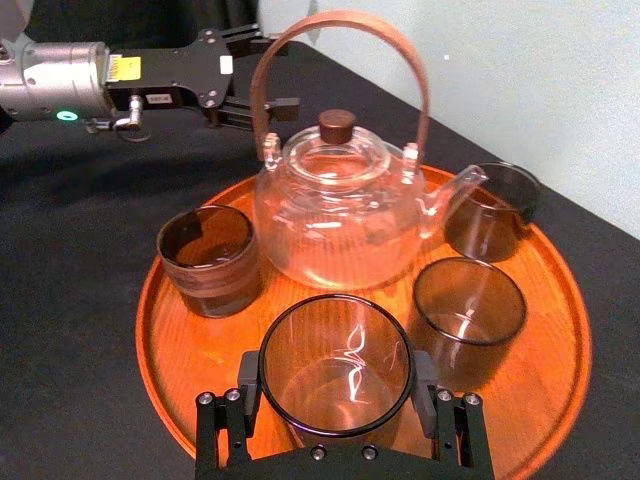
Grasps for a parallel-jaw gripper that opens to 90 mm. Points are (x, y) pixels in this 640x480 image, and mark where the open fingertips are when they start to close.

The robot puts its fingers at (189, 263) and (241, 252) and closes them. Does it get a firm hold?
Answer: No

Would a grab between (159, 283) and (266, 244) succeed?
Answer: Yes

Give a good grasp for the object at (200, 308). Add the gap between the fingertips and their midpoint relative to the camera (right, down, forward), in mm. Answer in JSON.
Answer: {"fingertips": [[155, 282], [271, 245]], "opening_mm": 90, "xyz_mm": [-82, 13, 302]}

